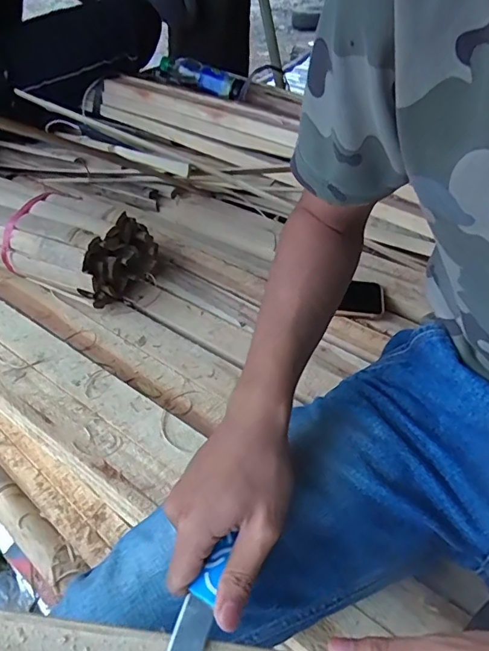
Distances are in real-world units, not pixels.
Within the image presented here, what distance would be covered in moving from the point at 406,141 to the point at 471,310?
0.424 ft

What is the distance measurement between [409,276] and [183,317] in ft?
1.152

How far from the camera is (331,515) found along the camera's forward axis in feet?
1.126

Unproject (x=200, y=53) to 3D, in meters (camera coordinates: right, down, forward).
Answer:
(-0.135, -0.830, 1.448)

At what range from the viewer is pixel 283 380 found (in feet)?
1.105

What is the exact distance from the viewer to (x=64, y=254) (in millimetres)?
622

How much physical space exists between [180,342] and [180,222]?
322 millimetres

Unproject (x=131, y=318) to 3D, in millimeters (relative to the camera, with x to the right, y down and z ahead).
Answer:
(-160, -10, 675)

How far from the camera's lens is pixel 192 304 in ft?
2.293

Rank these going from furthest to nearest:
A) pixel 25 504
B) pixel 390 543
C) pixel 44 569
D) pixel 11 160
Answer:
pixel 11 160
pixel 25 504
pixel 44 569
pixel 390 543

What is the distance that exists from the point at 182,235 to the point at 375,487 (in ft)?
1.958

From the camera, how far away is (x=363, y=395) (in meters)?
0.412

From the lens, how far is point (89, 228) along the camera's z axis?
63.2 centimetres

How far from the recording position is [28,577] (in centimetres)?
66.2

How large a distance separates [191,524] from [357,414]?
171 millimetres

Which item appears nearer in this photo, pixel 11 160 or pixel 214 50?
pixel 11 160

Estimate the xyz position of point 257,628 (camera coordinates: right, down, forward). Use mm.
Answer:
(9, 211, 330)

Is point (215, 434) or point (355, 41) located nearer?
point (355, 41)

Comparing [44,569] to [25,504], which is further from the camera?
[25,504]

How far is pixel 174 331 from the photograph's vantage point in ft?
2.144

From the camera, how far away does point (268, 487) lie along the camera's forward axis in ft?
0.960

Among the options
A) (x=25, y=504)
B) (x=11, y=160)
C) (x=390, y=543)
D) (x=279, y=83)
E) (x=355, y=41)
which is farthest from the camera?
(x=279, y=83)

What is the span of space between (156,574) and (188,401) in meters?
0.248
